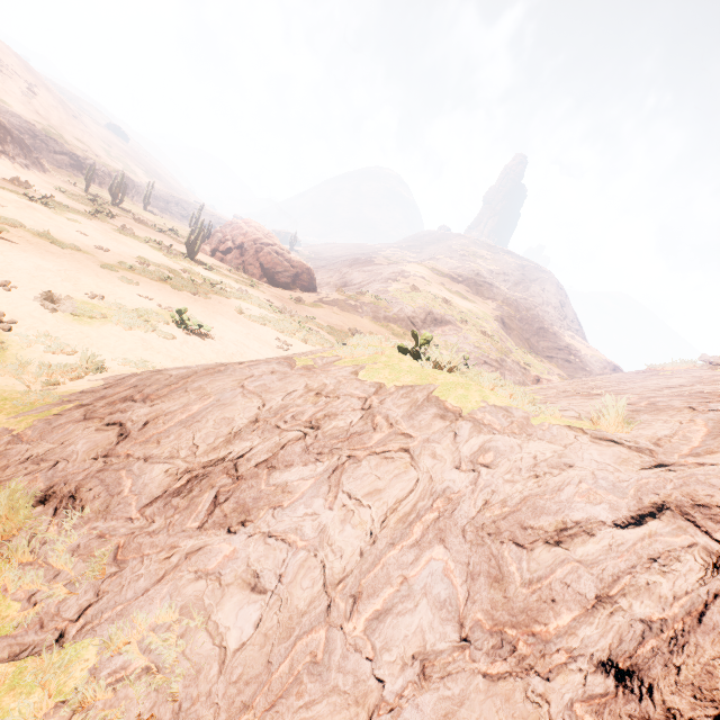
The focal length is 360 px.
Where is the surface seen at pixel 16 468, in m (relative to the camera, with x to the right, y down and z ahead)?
(-3.37, 1.07, 3.53)

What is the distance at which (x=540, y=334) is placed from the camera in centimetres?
5725

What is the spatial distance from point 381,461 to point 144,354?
704cm

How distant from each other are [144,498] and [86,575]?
23.7 inches

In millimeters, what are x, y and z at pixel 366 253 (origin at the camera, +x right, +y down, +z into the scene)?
(1204, -20690, 70062)

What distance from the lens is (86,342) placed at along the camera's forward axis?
730cm

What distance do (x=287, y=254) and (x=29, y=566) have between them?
34304 millimetres

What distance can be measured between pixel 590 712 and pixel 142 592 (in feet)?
9.35

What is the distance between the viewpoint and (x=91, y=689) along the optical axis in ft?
6.98

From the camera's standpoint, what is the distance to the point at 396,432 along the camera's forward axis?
129 inches

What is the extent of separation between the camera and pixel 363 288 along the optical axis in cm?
4509

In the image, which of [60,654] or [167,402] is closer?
[60,654]

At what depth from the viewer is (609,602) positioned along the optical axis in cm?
219

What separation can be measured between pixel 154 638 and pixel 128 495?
1199mm

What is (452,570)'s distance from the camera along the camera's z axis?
2.44m

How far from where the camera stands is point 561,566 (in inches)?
93.1

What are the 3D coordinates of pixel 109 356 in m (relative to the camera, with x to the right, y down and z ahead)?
(-4.98, -0.08, 7.16)

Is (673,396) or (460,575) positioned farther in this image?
(673,396)

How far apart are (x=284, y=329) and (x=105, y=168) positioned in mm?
62558

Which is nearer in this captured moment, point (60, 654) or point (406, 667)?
point (406, 667)

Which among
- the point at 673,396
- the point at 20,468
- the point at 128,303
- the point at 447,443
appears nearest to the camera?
the point at 447,443

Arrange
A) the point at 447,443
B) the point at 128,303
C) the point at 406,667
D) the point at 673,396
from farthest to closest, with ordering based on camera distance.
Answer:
1. the point at 128,303
2. the point at 673,396
3. the point at 447,443
4. the point at 406,667

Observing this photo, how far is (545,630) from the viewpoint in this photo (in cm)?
217
